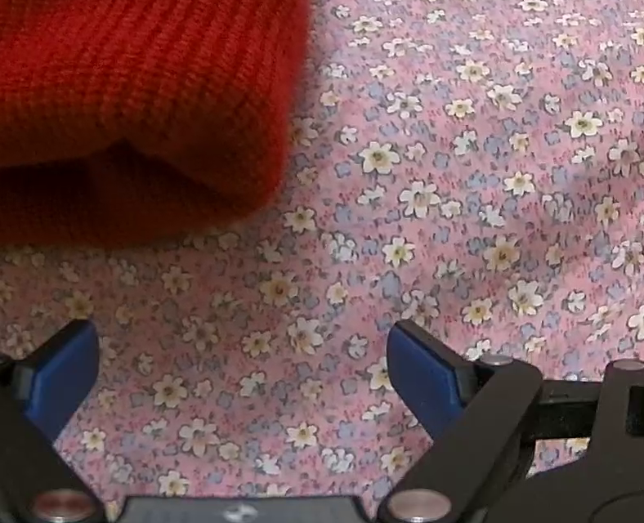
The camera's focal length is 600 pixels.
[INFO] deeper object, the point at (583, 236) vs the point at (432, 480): The point at (583, 236)
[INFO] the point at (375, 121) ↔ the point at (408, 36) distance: 0.047 m
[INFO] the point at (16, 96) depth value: 0.132 m
